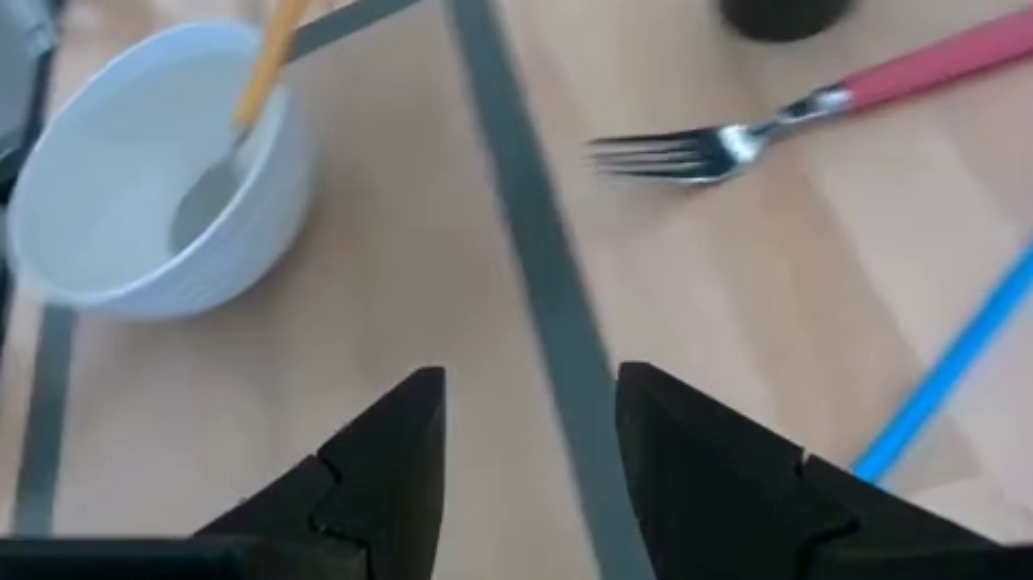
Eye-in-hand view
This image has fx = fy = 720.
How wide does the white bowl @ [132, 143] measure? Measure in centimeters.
That'd be about 14.6 centimeters.
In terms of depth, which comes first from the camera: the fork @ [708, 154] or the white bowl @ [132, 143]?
The fork is nearer the lens.
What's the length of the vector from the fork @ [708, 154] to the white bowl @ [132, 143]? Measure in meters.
It's about 0.288 meters.
